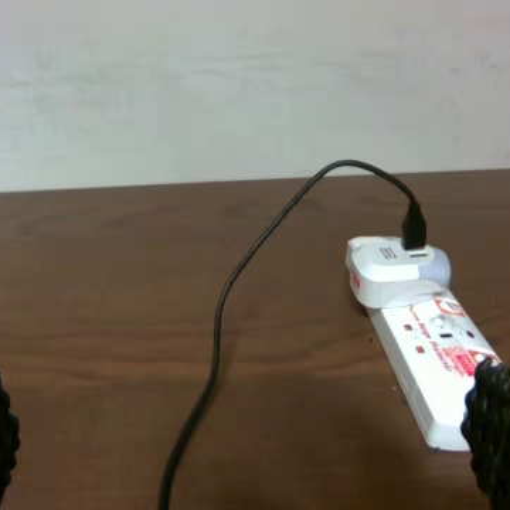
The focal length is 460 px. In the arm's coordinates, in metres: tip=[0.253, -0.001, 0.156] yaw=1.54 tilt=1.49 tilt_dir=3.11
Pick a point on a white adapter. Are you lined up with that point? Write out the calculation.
White adapter: at (437, 346)
Where the gripper would land if it went straight down: below the image
Gap right in the image ≈ 0.124 m
Gap up in the image ≈ 0.165 m
Image right, in the arm's axes = (cos(yaw), sin(yaw)) = (cos(1.54), sin(1.54)) = (0.031, 1.000)
Image up, in the arm's axes = (-sin(yaw), cos(yaw)) = (-1.000, 0.031)
Move = gap right × image right + gap up × image up = 0.124 × (0.031, 1.000) + 0.165 × (-1.000, 0.031) = (-0.161, 0.129) m
New position = tip + move = (0.253, -0.001) + (-0.161, 0.129) = (0.092, 0.128) m
Length of the move = √((-0.161)² + 0.129²) = 0.206 m
Lined up (within 0.02 m)? 0.206 ≥ 0.02, so no
